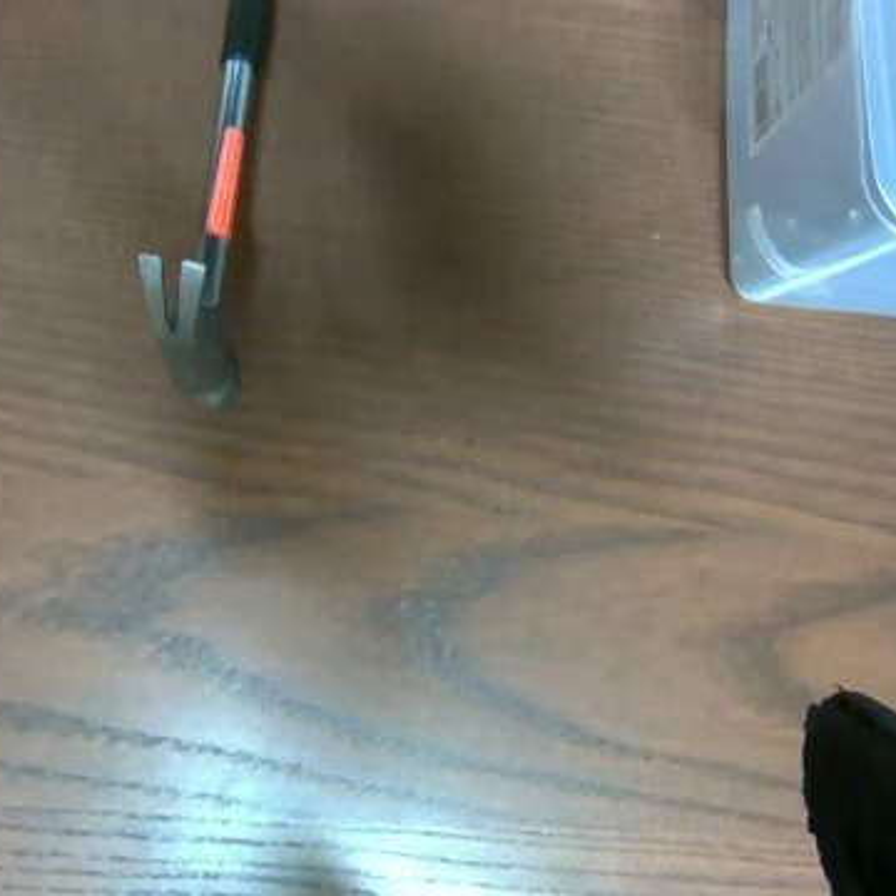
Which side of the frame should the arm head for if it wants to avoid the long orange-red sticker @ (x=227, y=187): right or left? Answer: Right.
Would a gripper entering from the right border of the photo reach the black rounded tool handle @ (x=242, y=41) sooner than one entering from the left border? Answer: No.
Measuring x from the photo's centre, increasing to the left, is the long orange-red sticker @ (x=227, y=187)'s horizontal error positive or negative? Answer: Positive.
